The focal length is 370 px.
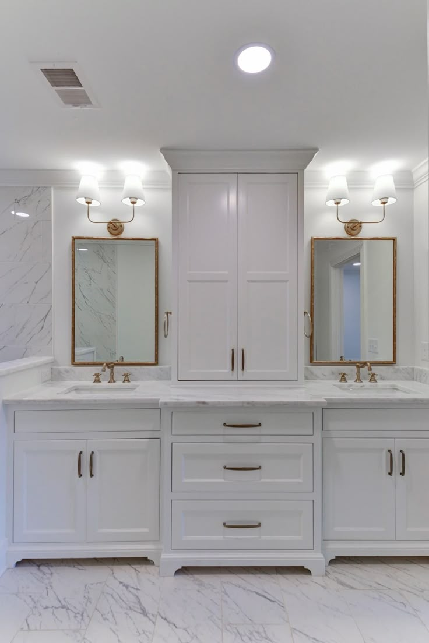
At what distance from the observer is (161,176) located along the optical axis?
2.59 m

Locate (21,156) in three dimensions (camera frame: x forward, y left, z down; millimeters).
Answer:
(2344, 1236, -1057)

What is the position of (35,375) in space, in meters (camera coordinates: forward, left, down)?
(2.36, 1.15, 0.35)

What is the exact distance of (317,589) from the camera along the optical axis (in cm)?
181

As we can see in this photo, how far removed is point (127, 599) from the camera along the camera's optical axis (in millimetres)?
1730

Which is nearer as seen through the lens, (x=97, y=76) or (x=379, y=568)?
(x=97, y=76)

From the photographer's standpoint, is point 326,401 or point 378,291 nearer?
point 326,401

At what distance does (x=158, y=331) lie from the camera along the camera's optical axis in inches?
103

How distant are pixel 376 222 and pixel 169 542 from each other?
2.43m

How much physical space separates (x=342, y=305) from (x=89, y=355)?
1.83 metres

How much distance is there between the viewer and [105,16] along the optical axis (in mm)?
1272

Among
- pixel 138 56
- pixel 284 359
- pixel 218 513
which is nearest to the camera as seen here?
pixel 138 56

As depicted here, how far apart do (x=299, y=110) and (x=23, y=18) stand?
48.0 inches

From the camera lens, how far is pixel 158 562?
1.98 metres

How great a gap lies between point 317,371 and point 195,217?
135cm

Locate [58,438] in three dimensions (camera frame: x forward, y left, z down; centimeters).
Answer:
(200, 85, 64)

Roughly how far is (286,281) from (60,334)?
1623mm

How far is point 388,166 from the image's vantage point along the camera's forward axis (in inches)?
97.1

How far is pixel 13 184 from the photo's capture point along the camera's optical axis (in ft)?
8.47

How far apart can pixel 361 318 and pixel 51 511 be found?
2.28 meters

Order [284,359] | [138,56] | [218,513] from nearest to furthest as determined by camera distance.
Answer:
[138,56] → [218,513] → [284,359]

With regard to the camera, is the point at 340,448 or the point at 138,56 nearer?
the point at 138,56

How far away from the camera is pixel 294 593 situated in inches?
69.8
